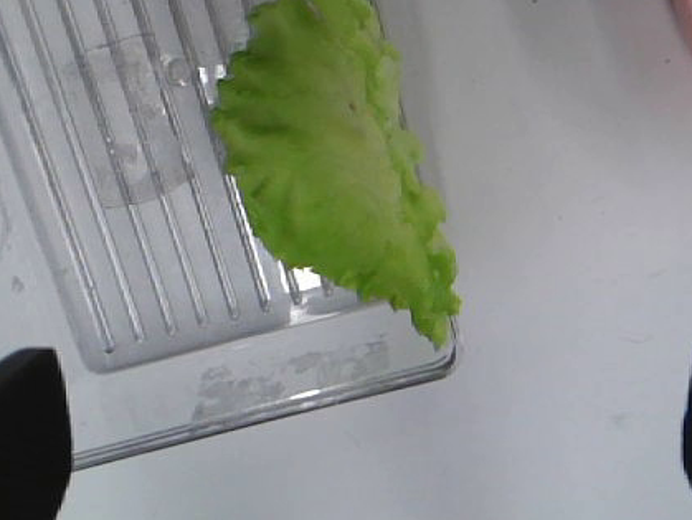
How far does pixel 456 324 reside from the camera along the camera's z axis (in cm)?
28.3

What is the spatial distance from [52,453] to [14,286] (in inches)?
6.90

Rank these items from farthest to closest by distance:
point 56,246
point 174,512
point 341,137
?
point 174,512 > point 56,246 > point 341,137

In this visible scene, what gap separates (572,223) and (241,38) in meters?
0.12

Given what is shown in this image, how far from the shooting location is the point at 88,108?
0.26 meters

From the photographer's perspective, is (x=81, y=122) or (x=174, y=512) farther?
(x=174, y=512)

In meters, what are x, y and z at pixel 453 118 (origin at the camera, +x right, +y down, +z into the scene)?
(0.035, -0.046, 0.263)

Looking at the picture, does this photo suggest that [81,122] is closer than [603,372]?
Yes

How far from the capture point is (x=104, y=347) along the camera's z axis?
0.29 m

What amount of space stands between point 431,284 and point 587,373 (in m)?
0.09

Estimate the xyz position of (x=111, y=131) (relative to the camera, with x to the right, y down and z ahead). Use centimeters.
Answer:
(-7.6, -4.2, 26.4)

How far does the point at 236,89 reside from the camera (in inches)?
10.00

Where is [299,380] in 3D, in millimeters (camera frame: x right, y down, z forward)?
(-14, 37, 260)

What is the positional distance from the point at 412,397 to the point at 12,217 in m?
0.15

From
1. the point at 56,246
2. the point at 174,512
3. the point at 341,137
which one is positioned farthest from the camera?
the point at 174,512

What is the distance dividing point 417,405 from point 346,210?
79mm

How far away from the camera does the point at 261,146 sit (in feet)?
0.85

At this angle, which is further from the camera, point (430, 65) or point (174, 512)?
point (174, 512)

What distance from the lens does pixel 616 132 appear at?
0.26 m

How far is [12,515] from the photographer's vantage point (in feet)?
0.35

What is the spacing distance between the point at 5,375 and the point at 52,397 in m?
0.01

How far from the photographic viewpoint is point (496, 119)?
0.861ft

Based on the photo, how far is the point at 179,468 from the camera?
0.977ft
